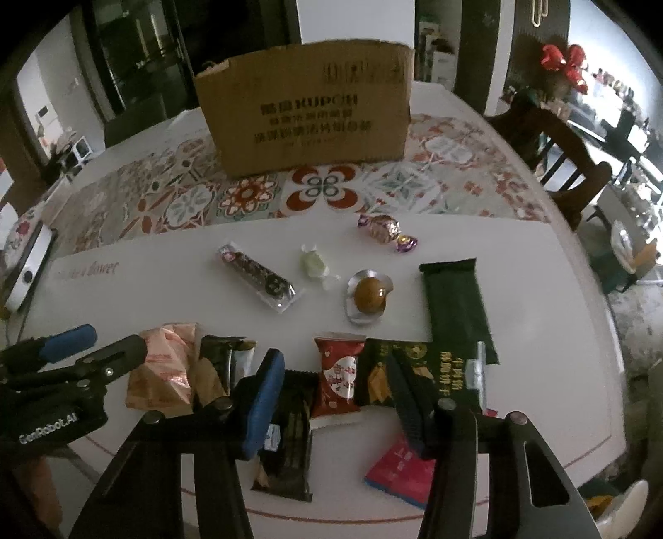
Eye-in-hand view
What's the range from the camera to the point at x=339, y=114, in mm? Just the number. 228
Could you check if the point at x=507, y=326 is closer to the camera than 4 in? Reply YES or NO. NO
